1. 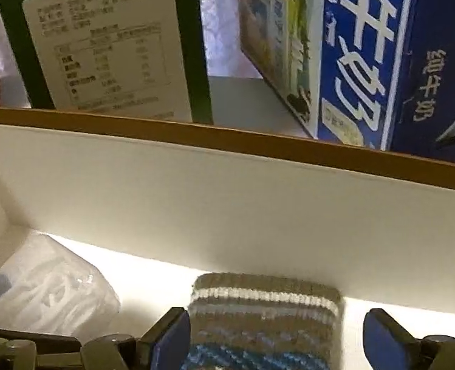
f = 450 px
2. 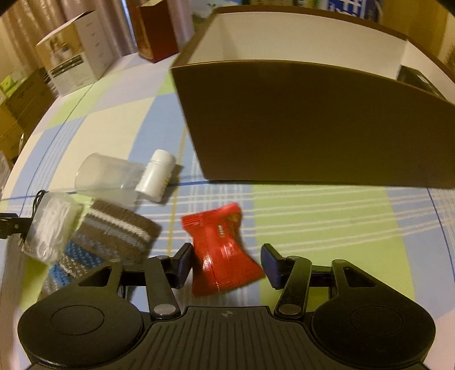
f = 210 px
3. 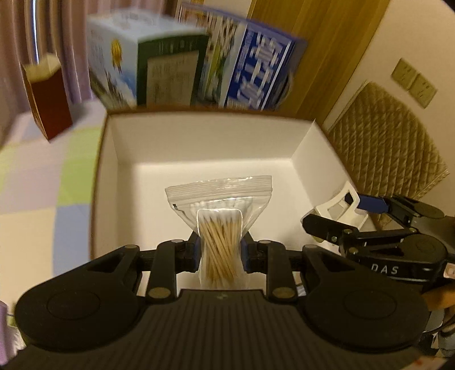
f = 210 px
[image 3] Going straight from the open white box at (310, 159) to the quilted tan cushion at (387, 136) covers 420 mm.
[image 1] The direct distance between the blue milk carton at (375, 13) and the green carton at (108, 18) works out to 159 mm.
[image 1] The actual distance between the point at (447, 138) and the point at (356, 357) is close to 146 mm.
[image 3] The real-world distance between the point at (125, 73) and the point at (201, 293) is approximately 319 mm.
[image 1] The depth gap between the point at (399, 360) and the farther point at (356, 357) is 144 mm.
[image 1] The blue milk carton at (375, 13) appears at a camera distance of 227 mm.
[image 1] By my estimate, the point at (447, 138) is 260 mm from the camera.
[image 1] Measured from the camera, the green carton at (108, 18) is 264 mm away.
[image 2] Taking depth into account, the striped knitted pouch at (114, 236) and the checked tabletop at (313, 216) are 181 mm apart.
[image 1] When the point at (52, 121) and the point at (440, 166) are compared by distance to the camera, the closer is the point at (440, 166).
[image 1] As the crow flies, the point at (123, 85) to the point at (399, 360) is 257 mm.
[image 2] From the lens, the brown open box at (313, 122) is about 131 mm away.
